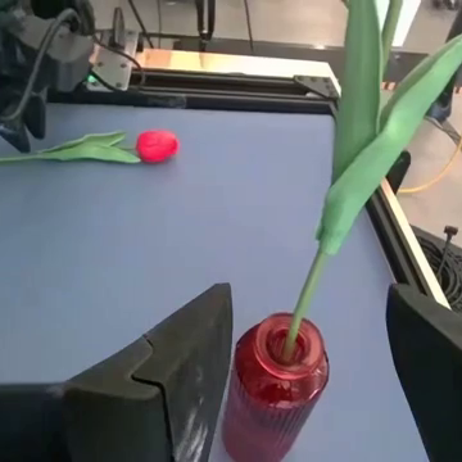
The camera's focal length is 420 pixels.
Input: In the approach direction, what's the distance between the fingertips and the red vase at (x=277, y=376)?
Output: 72 mm
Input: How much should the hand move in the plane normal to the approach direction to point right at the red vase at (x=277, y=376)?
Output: 7 mm to the left and 82 mm down
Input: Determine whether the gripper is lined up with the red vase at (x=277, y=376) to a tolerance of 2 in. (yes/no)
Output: No
